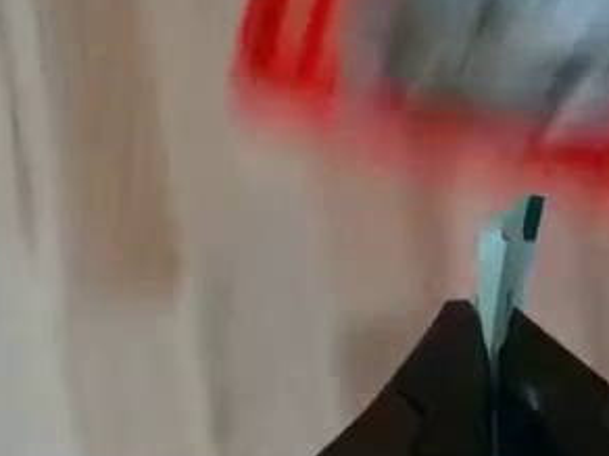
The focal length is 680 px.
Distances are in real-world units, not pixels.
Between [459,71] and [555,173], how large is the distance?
0.138 ft

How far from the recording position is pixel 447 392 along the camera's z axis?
2.87 inches

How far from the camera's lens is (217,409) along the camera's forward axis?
219mm

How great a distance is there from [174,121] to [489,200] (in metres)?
0.10

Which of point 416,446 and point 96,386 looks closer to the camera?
point 416,446

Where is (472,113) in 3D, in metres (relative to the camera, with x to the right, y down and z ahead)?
(0.047, -0.032, 0.184)

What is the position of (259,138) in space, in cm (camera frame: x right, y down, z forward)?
(-1.3, -2.7, 21.2)

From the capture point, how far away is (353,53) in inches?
7.49

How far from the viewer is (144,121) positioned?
0.22 metres

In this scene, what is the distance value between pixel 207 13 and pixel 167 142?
0.04 m

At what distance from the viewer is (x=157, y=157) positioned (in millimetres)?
220

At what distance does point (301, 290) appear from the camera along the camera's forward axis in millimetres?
210

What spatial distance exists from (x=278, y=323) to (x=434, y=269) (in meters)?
0.05

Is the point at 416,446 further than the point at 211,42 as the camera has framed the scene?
No

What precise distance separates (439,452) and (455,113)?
13.9 cm

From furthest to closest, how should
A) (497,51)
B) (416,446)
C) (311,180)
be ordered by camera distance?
(311,180) → (497,51) → (416,446)

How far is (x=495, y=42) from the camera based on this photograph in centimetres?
17.6

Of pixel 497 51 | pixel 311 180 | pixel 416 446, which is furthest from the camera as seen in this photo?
pixel 311 180

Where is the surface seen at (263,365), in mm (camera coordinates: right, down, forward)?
(-12, 42, 214)

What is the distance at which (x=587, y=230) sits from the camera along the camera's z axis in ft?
0.62

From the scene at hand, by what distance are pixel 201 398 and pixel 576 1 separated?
0.529 ft

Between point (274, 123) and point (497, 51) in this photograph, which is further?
point (274, 123)

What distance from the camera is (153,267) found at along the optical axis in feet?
0.73
